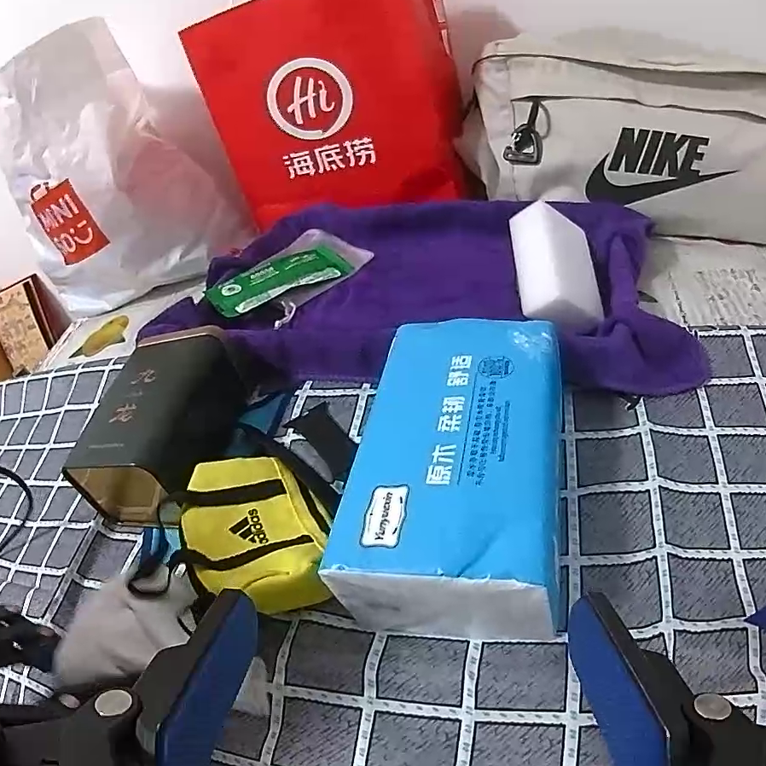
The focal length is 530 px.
Q1. Mirror the photo across its vertical centre line. From the yellow pouch, which way is the white sponge block at (556, 265) now, left or right?
A1. left

Q2. In the camera's image, would moving the white sponge block at (556, 265) straight to the right head it toward the yellow pouch?
A2. no

Q3. Which way should the gripper drift, right or left, to steer clear of the dark box at (164, 418)?
A3. right

Q4. Suppose the gripper picks items starting from the bottom of the frame and working up. Which of the yellow pouch or the white sponge block at (556, 265) does it pick second?
A4. the white sponge block

Q5. To shift a zoomed-in viewing window from the blue tissue pack over to the green packet at (279, 277), would the window move left or right?
A5. left

Q6. Would the part of the dark box at (164, 418) be in the half of this photo touching the neighbouring image if the neighbour went on the right?
A6. no

